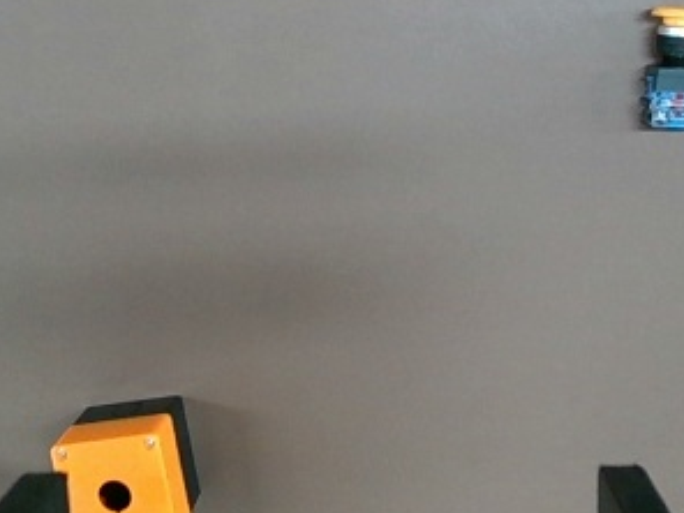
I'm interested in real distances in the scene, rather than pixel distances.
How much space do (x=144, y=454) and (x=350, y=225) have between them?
0.20 metres

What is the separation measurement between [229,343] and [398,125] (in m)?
0.19

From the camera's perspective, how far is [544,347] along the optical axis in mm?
619

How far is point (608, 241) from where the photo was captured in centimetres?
59.6

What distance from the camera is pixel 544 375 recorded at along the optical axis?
62.4cm

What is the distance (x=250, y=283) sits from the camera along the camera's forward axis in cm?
62.5

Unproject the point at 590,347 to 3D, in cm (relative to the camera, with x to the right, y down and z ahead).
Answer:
(17.1, 6.2, 61.6)

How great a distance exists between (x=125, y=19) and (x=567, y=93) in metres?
0.30

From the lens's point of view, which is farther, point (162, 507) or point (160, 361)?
point (160, 361)

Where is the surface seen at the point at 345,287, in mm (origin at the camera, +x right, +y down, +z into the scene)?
(3, 20, 620)

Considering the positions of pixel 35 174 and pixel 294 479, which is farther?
pixel 294 479

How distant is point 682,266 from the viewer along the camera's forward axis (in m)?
0.60

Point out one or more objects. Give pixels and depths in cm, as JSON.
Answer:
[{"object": "orange-yellow-capped button", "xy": [682, 70], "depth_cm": 53.8}]

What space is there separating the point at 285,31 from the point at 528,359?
278 millimetres

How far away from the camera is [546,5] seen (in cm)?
56.2

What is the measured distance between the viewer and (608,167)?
58.4 cm

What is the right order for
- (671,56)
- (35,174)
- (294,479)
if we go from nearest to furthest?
(671,56) → (35,174) → (294,479)

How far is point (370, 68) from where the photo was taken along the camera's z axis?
1.909 ft
